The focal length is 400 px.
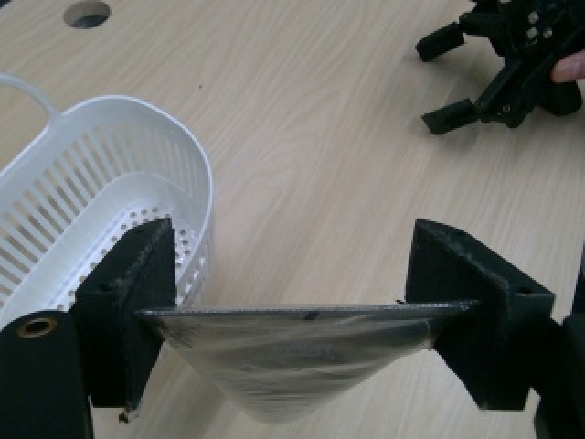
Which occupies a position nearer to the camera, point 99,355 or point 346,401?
point 99,355

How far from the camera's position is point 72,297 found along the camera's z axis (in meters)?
0.263

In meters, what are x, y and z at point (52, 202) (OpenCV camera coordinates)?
(-0.150, -0.011, 0.234)

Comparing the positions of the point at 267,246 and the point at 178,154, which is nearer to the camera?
the point at 178,154

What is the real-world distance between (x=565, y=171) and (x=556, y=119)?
0.198ft

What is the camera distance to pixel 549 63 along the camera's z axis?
0.309m

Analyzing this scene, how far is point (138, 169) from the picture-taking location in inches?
10.87

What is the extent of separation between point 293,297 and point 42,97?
198 mm

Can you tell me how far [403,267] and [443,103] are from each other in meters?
0.182

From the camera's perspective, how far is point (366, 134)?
0.365 meters

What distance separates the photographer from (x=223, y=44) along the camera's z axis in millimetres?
402

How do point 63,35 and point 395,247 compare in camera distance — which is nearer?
point 395,247

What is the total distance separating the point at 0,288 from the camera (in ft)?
0.731

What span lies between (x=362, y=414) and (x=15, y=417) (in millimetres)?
244

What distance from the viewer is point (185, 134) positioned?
221 millimetres

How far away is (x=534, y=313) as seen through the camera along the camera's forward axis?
0.070 metres

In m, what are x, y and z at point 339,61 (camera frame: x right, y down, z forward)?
(0.046, -0.160, 0.407)

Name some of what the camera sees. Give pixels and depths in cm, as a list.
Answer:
- basket [42,227]: 23.6 cm
